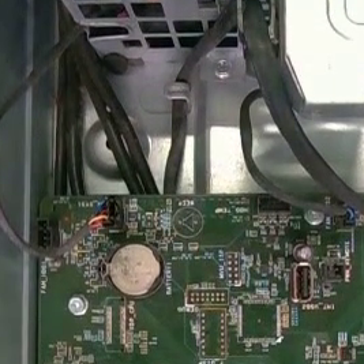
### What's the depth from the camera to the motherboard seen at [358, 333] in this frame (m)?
about 0.214 m

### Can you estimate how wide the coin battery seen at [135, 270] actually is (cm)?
about 2.2 cm

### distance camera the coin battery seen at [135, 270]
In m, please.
about 0.210 m

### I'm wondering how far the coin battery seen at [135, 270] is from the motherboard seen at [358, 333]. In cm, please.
about 9.0 cm

